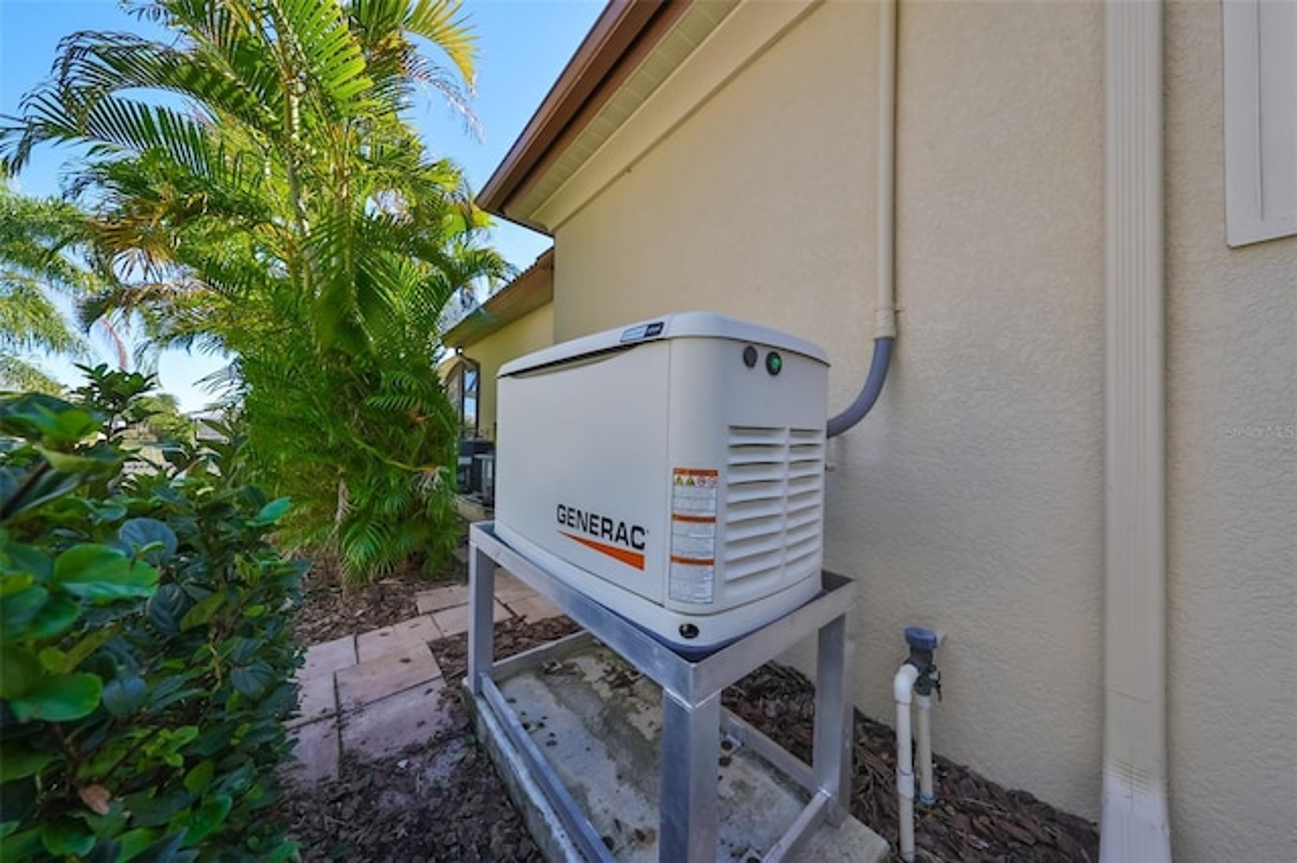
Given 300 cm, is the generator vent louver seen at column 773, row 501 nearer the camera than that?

Yes

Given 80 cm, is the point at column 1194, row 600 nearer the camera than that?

No

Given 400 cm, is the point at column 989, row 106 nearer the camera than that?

Yes

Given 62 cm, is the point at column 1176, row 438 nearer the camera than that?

No

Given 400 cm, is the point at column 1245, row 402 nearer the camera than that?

Yes

